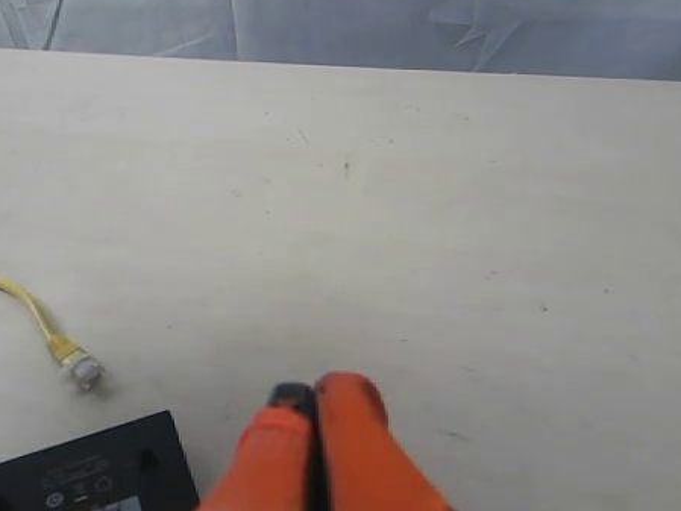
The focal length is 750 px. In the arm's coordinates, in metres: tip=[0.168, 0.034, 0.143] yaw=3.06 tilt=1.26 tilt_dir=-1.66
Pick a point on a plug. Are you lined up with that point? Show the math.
Plug: pixel (85, 369)
Going straight down, the gripper lands: below the image
Error right in the image ≈ -0.105 m
Error up in the image ≈ 0.176 m
Image right, in the arm's axes = (cos(yaw), sin(yaw)) = (cos(3.06), sin(3.06)) = (-0.997, 0.082)
Image up, in the arm's axes = (-sin(yaw), cos(yaw)) = (-0.082, -0.997)
Move = error right * image right + error up * image up = -0.105 * (-0.997, 0.082) + 0.176 * (-0.082, -0.997) = (0.090, -0.184) m
New position = tip + move = (0.168, 0.034) + (0.090, -0.184) = (0.258, -0.150) m
Length of the move = sqrt(0.090^2 + (-0.184)^2) = 0.205 m
Lined up (within 0.02 m)? 0.205 >= 0.02, so no
